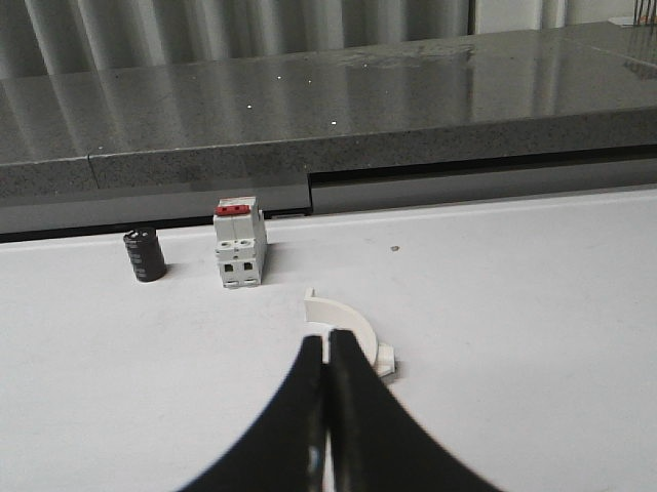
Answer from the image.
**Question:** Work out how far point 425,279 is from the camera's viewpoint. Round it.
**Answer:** 0.45 metres or so.

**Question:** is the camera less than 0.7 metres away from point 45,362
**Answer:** Yes.

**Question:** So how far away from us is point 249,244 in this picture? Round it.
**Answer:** That's 0.45 metres.

